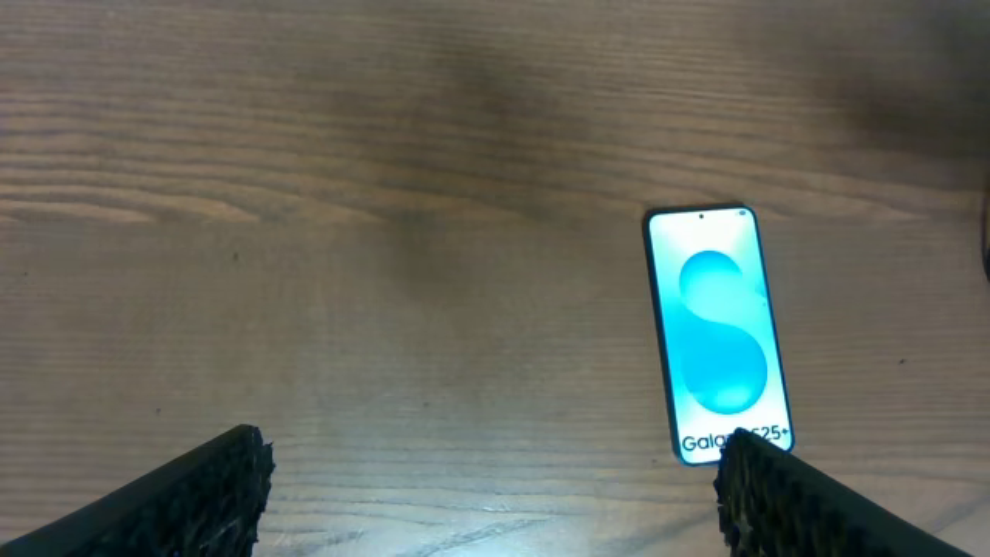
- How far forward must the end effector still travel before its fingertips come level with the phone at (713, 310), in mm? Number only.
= 203
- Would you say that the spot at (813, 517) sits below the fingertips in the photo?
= yes
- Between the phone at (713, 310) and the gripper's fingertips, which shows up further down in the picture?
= the gripper's fingertips
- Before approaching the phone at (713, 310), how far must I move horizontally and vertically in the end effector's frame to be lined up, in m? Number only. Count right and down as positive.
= (0.14, 0.08)
